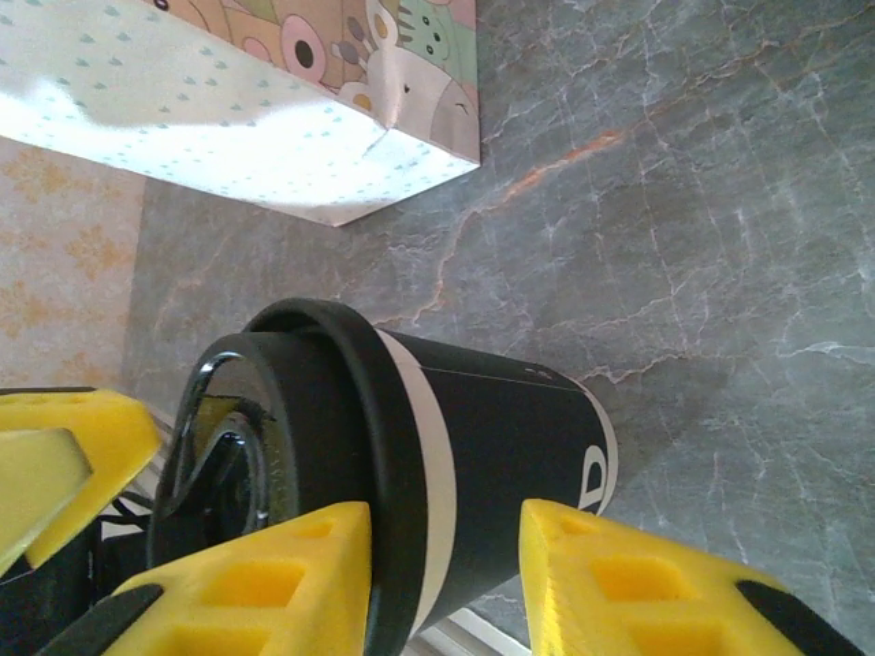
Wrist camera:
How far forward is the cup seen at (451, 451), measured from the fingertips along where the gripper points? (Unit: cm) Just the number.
1.7
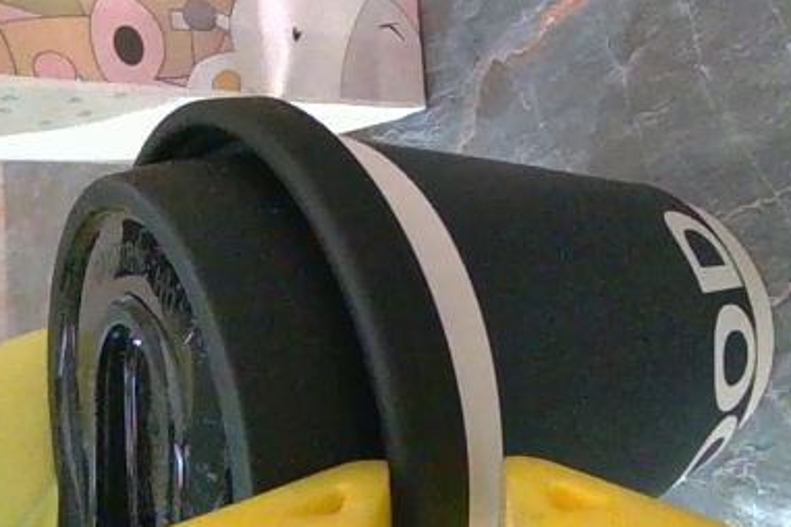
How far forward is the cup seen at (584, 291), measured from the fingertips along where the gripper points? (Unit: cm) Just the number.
2.8
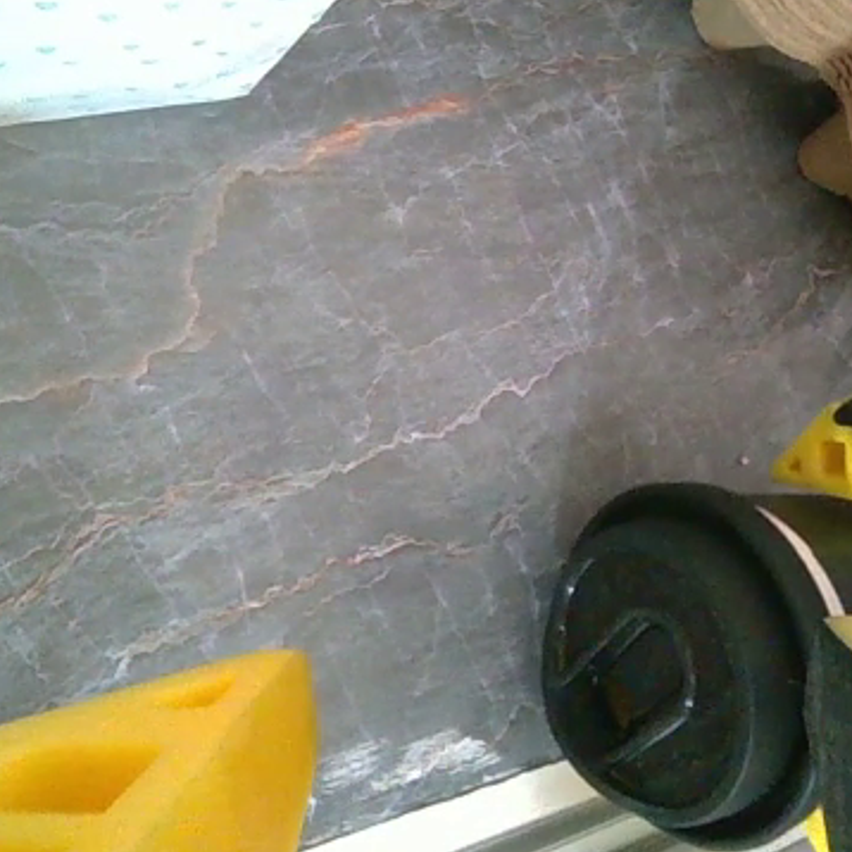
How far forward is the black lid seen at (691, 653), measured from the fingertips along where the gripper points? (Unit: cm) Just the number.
8.8
